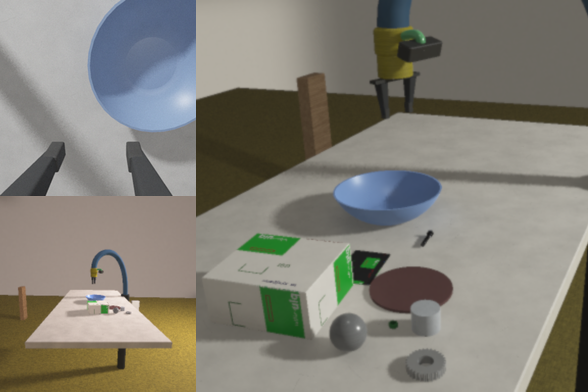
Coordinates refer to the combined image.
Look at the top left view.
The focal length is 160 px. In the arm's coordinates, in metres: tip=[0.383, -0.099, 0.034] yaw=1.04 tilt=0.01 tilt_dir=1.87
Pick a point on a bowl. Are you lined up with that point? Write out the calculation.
Bowl: pixel (160, 61)
Going straight down, the gripper lands at: (102, 104)
Error right in the picture ≈ 0.084 m
Error up in the picture ≈ 0.050 m
Picture right, in the arm's axes = (cos(yaw), sin(yaw)) = (cos(1.04), sin(1.04)) = (0.506, 0.862)
Picture up, in the arm's axes = (-sin(yaw), cos(yaw)) = (-0.862, 0.506)
Move = error right × picture right + error up × picture up = 0.084 × (0.506, 0.862) + 0.050 × (-0.862, 0.506) = (-0.001, 0.098) m
Target = tip + move = (0.383, -0.099) + (-0.001, 0.098) = (0.382, -0.001) m
Length of the move = √((-0.001)² + 0.098²) = 0.098 m
Lined up (within 0.02 m)? 0.098 ≥ 0.02, so no
